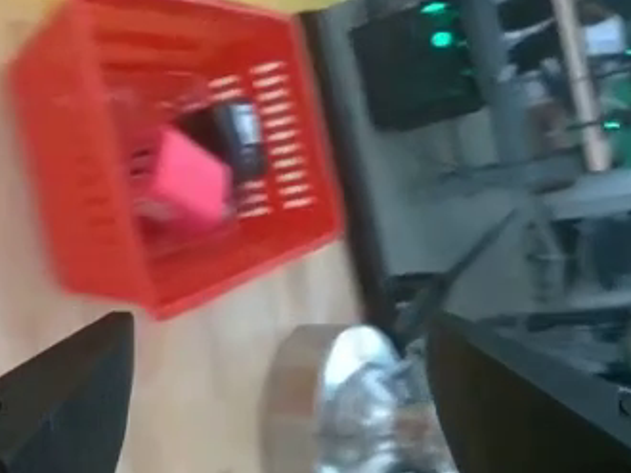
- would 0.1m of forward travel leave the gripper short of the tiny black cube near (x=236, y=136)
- Yes.
